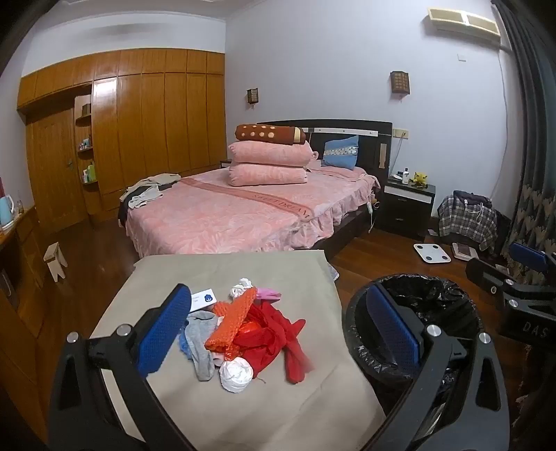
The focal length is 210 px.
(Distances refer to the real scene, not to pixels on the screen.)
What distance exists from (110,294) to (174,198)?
891 mm

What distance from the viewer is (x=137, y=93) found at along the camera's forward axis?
209.7 centimetres

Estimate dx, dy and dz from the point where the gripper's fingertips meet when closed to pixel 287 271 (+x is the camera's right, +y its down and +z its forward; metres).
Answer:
(0.022, 0.081, 0.435)

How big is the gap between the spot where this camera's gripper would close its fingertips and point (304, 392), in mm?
261

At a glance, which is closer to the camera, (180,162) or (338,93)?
(338,93)

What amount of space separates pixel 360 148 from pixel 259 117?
5.543ft

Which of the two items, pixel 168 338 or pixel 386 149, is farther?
pixel 386 149

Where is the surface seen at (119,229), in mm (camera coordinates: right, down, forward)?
(-2019, 16, 2143)

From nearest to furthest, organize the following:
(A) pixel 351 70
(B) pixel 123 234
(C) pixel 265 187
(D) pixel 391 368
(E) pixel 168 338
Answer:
(E) pixel 168 338 → (D) pixel 391 368 → (C) pixel 265 187 → (A) pixel 351 70 → (B) pixel 123 234

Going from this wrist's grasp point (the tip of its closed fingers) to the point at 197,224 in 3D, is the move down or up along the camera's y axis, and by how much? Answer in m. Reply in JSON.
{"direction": "up", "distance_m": 0.050}

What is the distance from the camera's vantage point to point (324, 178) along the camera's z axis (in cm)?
178.3

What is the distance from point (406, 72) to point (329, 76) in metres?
0.928

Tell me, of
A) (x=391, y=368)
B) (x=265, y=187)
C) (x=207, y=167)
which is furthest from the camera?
(x=207, y=167)

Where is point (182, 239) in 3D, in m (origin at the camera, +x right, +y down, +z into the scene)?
(-0.404, 0.049, 0.827)

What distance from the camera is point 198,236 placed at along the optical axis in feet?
2.819

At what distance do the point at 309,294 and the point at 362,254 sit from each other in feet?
3.917

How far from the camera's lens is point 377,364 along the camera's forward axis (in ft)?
0.873

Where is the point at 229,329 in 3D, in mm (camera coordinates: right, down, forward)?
(-77, 156, 296)

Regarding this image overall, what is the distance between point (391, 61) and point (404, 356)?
2546mm

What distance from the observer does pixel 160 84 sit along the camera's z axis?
2303 millimetres

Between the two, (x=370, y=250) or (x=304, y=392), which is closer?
(x=304, y=392)

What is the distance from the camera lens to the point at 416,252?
4.931 feet

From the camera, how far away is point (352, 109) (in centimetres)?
201.4

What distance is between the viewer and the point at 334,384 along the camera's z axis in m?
0.268

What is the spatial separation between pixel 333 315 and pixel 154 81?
3567mm

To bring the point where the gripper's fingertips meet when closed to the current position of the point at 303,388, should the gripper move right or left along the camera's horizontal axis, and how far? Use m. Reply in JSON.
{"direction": "right", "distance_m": 0.038}

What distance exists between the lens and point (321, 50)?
75.45 inches
